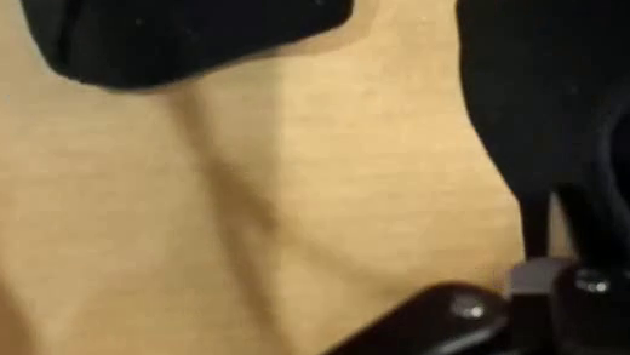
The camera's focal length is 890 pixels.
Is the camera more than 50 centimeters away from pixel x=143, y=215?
No
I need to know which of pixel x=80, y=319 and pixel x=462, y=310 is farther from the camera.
Pixel x=80, y=319
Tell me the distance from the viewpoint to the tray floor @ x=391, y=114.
Roughly 25.3 centimeters
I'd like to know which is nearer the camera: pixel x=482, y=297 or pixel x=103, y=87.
Pixel x=482, y=297
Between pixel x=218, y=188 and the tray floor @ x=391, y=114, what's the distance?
Roughly 5.5 centimeters
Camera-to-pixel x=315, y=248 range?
Roughly 27.0 centimeters
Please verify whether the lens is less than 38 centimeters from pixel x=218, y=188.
Yes
